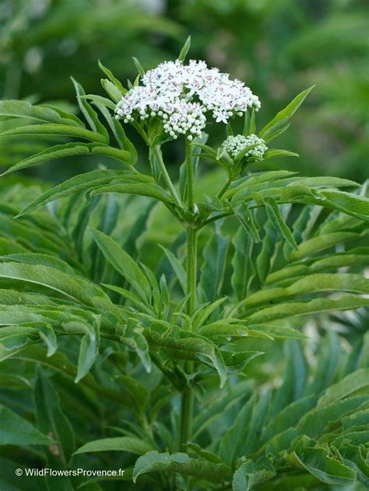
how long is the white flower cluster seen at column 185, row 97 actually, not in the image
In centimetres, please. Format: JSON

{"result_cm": 9.7}

